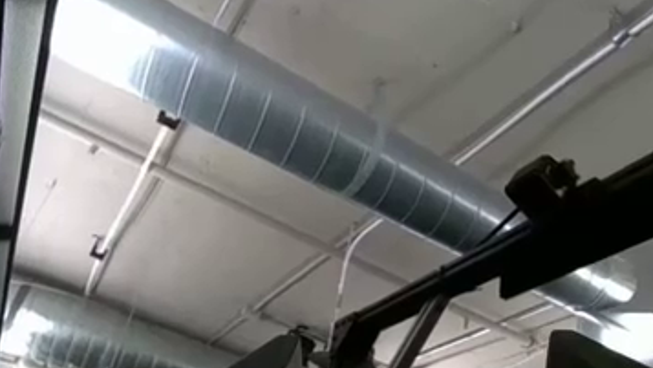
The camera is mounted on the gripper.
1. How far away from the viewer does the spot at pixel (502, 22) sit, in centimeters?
Roughly 202.3 cm.
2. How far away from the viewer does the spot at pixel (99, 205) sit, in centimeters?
Roughly 364.7 cm.
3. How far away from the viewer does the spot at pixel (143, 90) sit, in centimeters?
Roughly 193.9 cm.
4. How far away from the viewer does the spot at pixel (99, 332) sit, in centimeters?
Roughly 460.0 cm.
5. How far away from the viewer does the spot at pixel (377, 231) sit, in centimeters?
Roughly 322.1 cm.
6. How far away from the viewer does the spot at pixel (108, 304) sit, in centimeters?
Roughly 477.6 cm.
